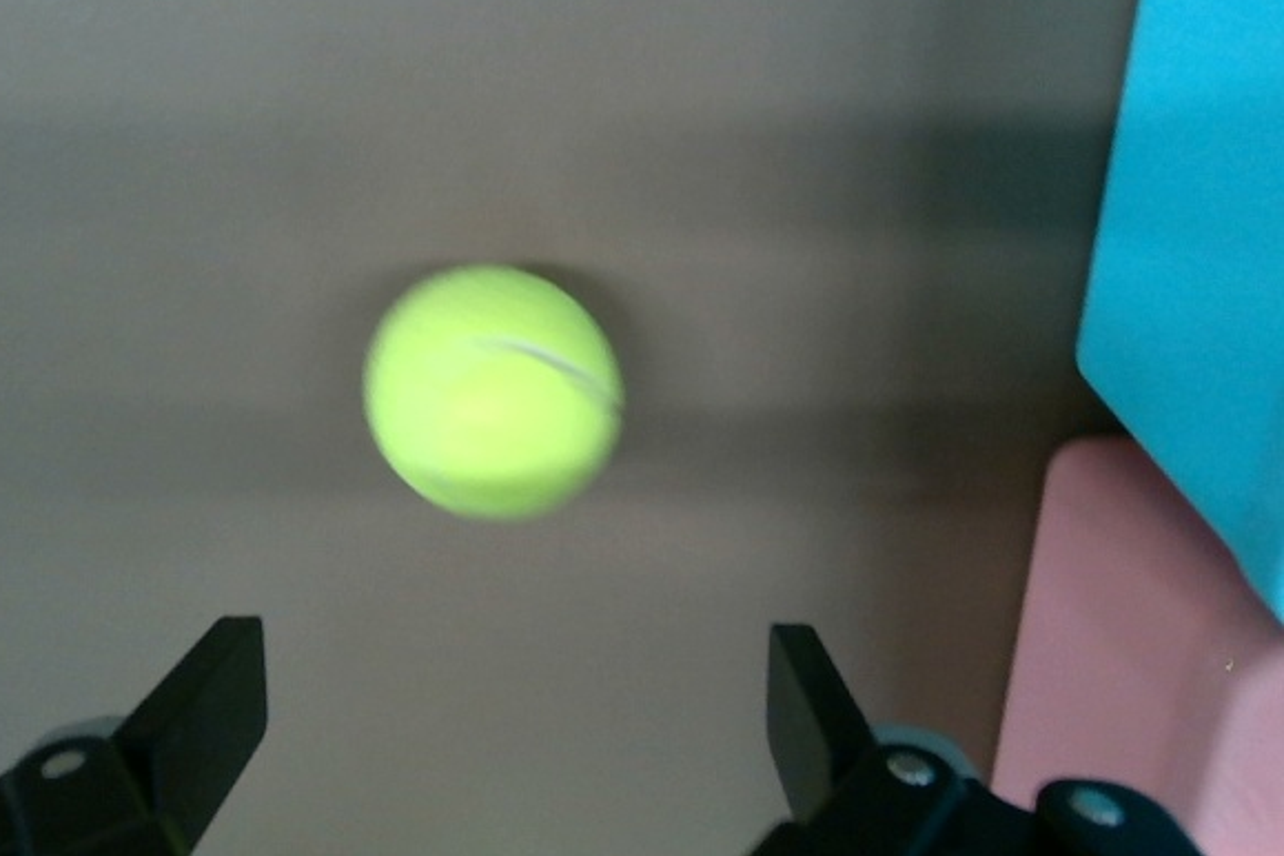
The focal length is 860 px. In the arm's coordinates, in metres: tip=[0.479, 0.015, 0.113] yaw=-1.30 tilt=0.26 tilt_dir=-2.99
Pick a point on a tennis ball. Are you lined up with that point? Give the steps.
Tennis ball: pixel (497, 389)
Where the gripper would land: (542, 471)
Error right in the image ≈ -0.011 m
Error up in the image ≈ 0.022 m
Image right, in the arm's axes = (cos(yaw), sin(yaw)) = (cos(-1.30), sin(-1.30)) = (0.267, -0.964)
Image up, in the arm's axes = (-sin(yaw), cos(yaw)) = (0.964, 0.267)
Move = error right × image right + error up × image up = -0.011 × (0.267, -0.964) + 0.022 × (0.964, 0.267) = (0.018, 0.016) m
New position = tip + move = (0.479, 0.015) + (0.018, 0.016) = (0.497, 0.031) m
Length of the move = √(0.018² + 0.016²) = 0.024 m
Lined up (within 0.02 m)? 0.024 ≥ 0.02, so no
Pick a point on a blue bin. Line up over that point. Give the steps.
Blue bin: pixel (1207, 194)
Where the gripper would land: (542, 471)
Error right in the image ≈ 0.152 m
Error up in the image ≈ 0.072 m
Image right, in the arm's axes = (cos(yaw), sin(yaw)) = (cos(-1.30), sin(-1.30)) = (0.267, -0.964)
Image up, in the arm's axes = (-sin(yaw), cos(yaw)) = (0.964, 0.267)
Move = error right × image right + error up × image up = 0.152 × (0.267, -0.964) + 0.072 × (0.964, 0.267) = (0.110, -0.127) m
New position = tip + move = (0.479, 0.015) + (0.110, -0.127) = (0.589, -0.112) m
Length of the move = √(0.110² + (-0.127)²) = 0.168 m
Lined up to begin with (within 0.02 m)? 0.168 ≥ 0.02, so no
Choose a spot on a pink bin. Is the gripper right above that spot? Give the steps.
Pink bin: pixel (1129, 684)
Where the gripper would land: (542, 471)
Error right in the image ≈ 0.154 m
Error up in the image ≈ -0.054 m
Image right, in the arm's axes = (cos(yaw), sin(yaw)) = (cos(-1.30), sin(-1.30)) = (0.267, -0.964)
Image up, in the arm's axes = (-sin(yaw), cos(yaw)) = (0.964, 0.267)
Move = error right × image right + error up × image up = 0.154 × (0.267, -0.964) + (-0.054) × (0.964, 0.267) = (-0.011, -0.163) m
New position = tip + move = (0.479, 0.015) + (-0.011, -0.163) = (0.468, -0.148) m
Length of the move = √((-0.011)² + (-0.163)²) = 0.163 m
Lined up (within 0.02 m)? 0.163 ≥ 0.02, so no
